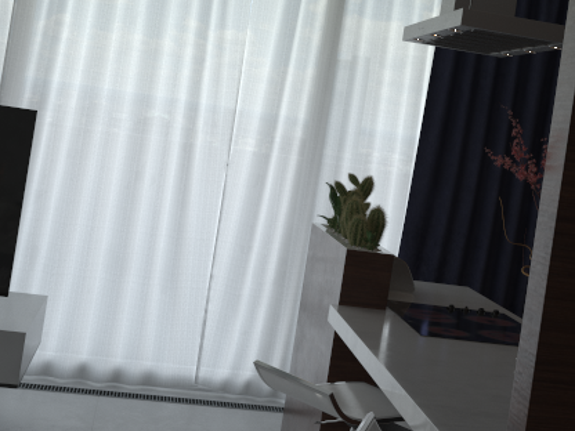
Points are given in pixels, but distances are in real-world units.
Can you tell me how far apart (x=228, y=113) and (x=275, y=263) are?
0.79 metres

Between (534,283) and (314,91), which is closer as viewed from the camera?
(534,283)

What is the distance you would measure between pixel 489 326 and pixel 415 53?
86.0 inches

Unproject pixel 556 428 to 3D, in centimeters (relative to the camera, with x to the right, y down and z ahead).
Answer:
(49, 39, 221)

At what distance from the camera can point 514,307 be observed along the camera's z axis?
6291 mm

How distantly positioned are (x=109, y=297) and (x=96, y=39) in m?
1.24

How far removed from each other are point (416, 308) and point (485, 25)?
1.12 m

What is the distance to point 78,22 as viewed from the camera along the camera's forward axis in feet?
19.6

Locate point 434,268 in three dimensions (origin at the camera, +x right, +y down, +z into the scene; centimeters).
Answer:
(75, 27, 620)

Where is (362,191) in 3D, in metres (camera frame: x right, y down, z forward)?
(0.30, -0.10, 4.95)

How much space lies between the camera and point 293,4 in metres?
6.03

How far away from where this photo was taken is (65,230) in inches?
238

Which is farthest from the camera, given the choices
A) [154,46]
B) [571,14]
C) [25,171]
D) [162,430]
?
[154,46]

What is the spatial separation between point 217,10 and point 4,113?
5.44 feet

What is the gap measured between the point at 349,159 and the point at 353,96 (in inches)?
12.8

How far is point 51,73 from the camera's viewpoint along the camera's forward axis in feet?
19.7

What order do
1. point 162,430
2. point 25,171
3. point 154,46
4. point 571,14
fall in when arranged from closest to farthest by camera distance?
point 571,14 < point 25,171 < point 162,430 < point 154,46

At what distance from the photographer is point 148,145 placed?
6099 millimetres

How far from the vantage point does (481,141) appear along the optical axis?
243 inches

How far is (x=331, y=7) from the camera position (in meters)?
6.10

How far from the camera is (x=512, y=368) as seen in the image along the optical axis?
3.60 meters

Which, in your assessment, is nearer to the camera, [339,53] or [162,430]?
[162,430]

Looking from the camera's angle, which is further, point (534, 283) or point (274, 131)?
point (274, 131)
